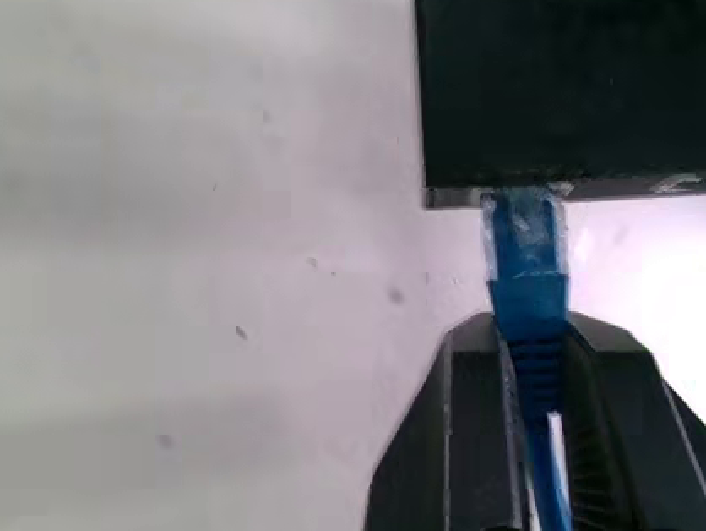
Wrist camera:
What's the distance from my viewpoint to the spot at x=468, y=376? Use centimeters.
Looks like 7.8 cm.
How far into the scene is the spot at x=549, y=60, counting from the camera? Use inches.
The spot at x=549, y=60 sits about 3.5 in away.
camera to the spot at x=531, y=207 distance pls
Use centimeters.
The camera is 9.0 cm from the spot at x=531, y=207.
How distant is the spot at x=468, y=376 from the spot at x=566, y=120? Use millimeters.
They're about 37 mm apart.
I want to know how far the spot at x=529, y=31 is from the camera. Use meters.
0.088 m.
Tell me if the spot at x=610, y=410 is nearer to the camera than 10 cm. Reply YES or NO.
YES.
